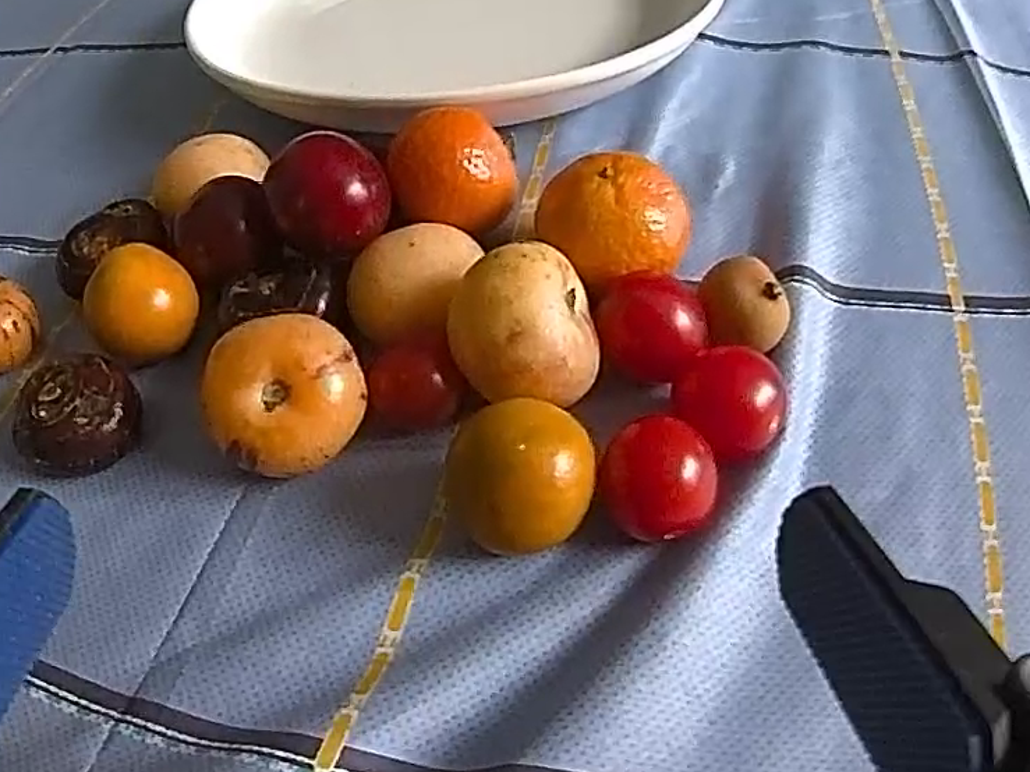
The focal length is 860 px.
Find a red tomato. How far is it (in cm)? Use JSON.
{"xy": [657, 470], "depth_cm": 19.1}
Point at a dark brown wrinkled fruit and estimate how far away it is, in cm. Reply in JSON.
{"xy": [75, 420], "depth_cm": 23.3}
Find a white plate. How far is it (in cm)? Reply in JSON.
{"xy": [517, 4], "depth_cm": 41.4}
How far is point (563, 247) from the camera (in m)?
0.252
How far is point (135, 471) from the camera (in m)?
0.240
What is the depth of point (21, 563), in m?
0.091
